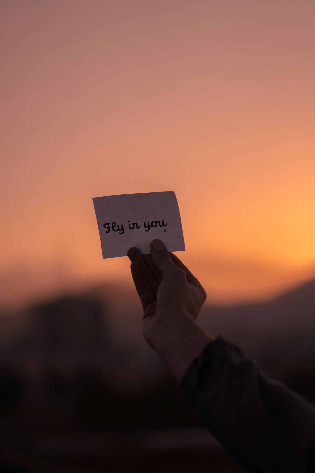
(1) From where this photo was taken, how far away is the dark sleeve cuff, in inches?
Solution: 17.8 inches.
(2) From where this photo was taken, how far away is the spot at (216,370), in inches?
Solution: 17.5 inches.
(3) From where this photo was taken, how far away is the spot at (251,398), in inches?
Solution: 16.4 inches.
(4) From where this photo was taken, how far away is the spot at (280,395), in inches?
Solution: 16.5 inches.
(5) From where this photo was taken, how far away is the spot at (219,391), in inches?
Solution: 16.9 inches.
